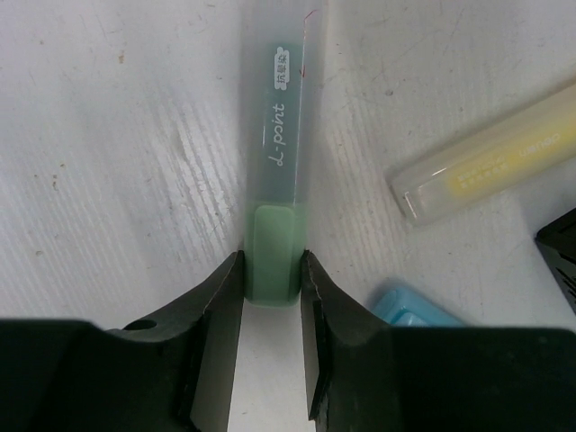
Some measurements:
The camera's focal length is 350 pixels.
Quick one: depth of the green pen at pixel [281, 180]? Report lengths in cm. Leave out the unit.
12.7
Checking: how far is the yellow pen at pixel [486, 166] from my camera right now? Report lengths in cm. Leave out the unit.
12.4
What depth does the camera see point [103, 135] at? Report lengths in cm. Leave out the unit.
13.5
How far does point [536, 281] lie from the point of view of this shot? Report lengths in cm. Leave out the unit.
15.3
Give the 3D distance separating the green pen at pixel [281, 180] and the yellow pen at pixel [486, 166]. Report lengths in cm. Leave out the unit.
7.3
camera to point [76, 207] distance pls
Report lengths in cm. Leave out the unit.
14.3
